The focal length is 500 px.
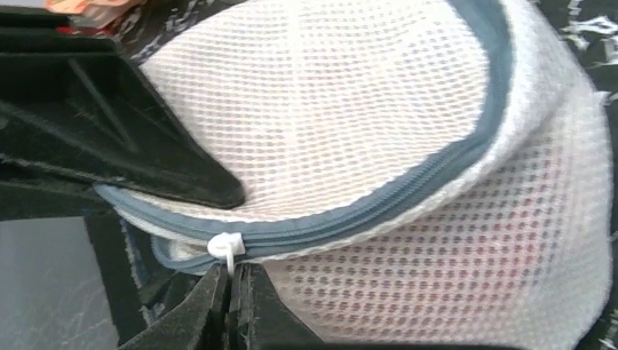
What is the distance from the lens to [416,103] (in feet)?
0.58

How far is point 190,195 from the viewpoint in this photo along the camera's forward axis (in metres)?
0.16

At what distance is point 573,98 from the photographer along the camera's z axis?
0.582ft

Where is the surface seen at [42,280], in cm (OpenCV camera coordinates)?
(-31.1, 12.3, 54.3)

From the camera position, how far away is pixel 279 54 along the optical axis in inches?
7.94

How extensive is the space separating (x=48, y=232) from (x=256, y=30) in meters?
0.48

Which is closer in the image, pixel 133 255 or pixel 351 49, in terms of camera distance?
pixel 351 49

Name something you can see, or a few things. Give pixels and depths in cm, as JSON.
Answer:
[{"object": "laundry bag", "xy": [381, 130], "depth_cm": 17.1}]

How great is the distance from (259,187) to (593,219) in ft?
0.37

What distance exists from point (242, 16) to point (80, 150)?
0.10 m

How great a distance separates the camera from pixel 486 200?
0.16 m

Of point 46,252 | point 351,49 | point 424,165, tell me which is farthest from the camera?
point 46,252

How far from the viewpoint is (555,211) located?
16.6 centimetres

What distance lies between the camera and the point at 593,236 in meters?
0.18

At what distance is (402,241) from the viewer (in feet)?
0.50

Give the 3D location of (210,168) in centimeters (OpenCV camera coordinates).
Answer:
(-3.3, -0.2, 16.5)

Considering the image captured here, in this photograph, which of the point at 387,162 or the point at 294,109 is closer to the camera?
the point at 387,162

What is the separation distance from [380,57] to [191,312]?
0.428ft
